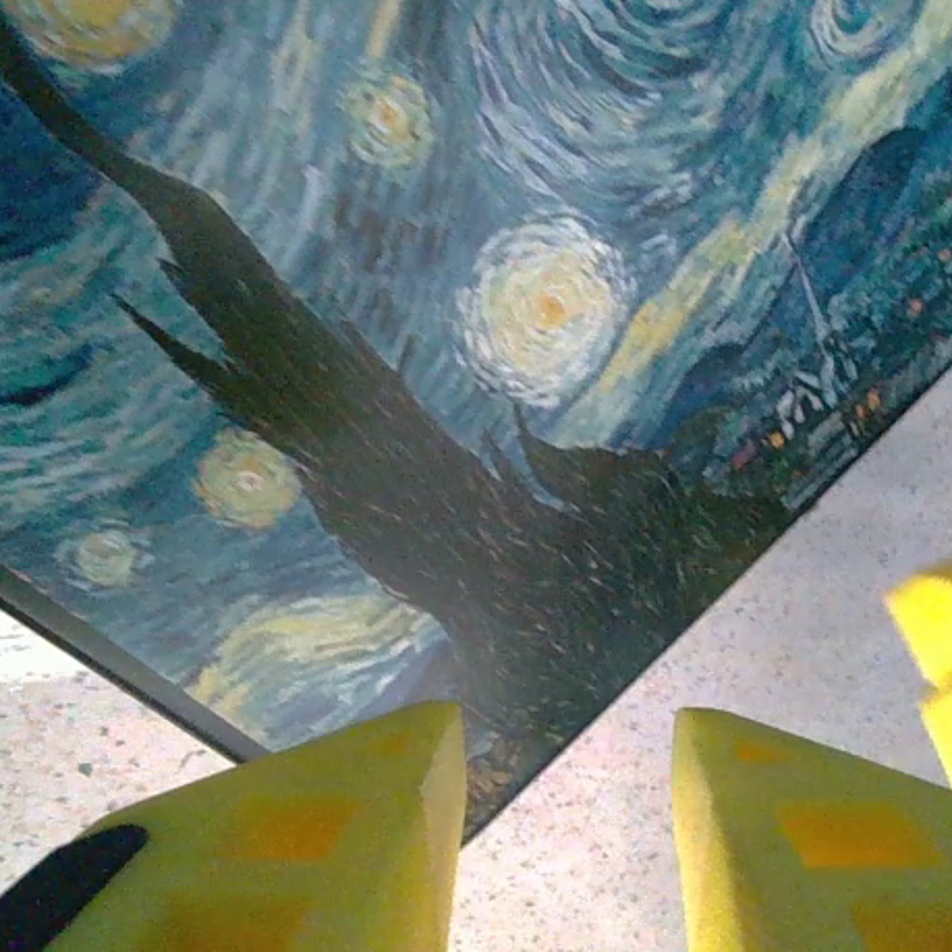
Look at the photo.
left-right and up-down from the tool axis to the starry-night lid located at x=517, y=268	0.3 inches left and 1.6 inches up
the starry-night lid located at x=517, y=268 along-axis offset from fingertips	2.4 inches
